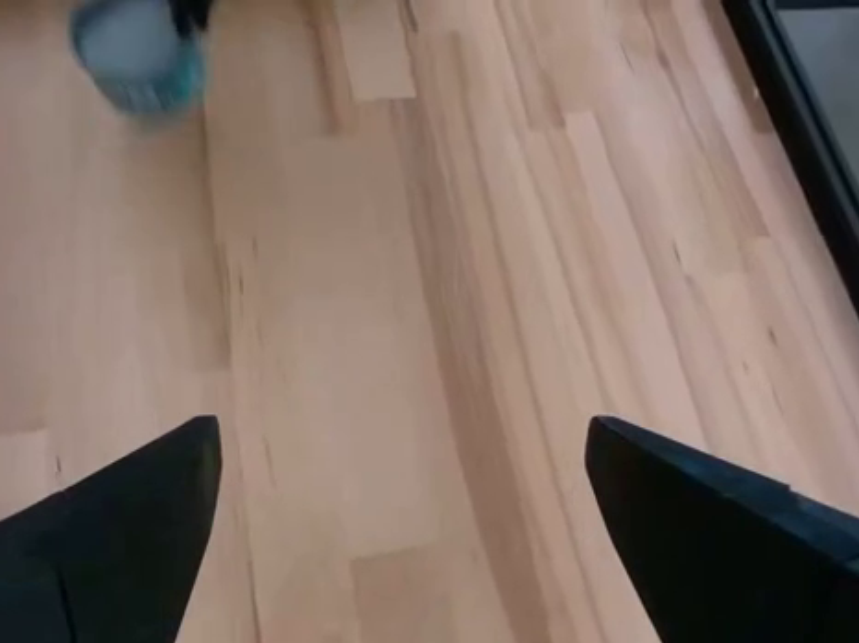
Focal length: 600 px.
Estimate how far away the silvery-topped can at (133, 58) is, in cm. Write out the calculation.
Actual size ≈ 6.5 cm
Edges: (78, 58), (203, 58)
Size in pixels = 203 - 78 = 125 px
Distance from the camera = focal length * actual size / size in pixels = 600 * 6.5 / 125 = 31.2 cm
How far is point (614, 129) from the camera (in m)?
0.40
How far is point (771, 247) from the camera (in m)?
0.39
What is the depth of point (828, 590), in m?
0.06
